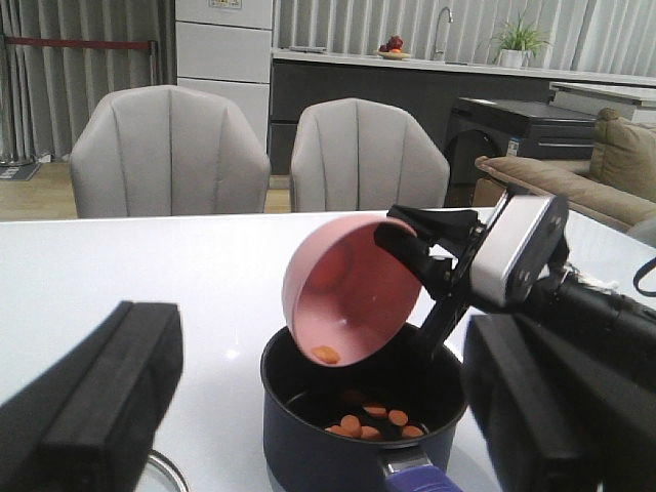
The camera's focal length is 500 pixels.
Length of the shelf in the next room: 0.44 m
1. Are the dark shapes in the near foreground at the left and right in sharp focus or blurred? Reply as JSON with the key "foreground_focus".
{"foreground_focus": "blurred"}
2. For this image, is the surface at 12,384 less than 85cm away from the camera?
yes
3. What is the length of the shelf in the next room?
The shelf in the next room is 0.44 m long.
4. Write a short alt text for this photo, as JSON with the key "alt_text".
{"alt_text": "A black and white robot gripper tilts a pink bowl over a dark pot holding orange pieces on a white table, with chairs and a kitchen counter behind."}
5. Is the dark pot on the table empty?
No, there are orange pieces inside the pot.
